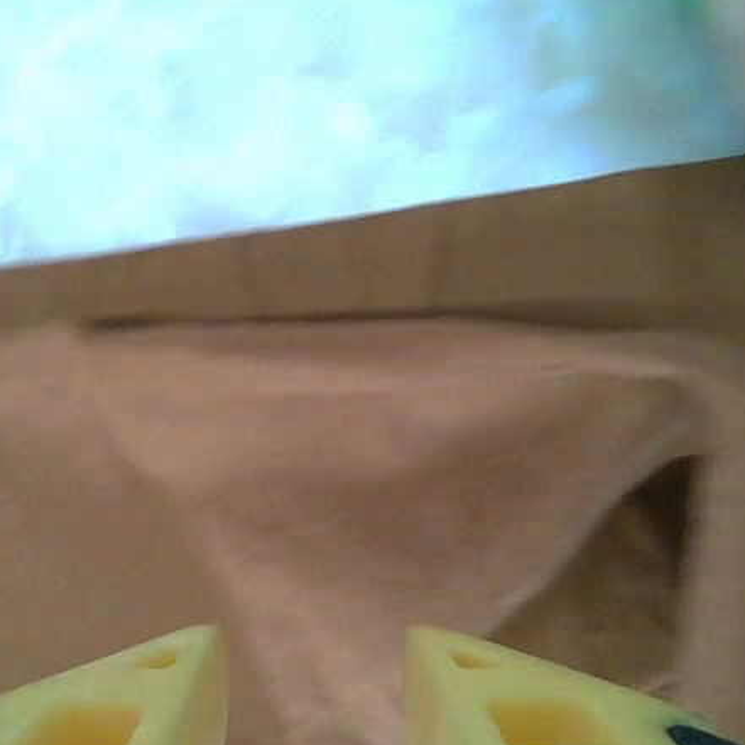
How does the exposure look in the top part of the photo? Very bright and washed out
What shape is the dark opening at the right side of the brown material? Roughly triangular
Give the lateral move that would center the gripper on the spot at pixel 279,485. Answer in a sentence. It's 1.2 centimeters left.
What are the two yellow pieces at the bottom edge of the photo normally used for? They are gripper fingers, used for grasping and holding objects.
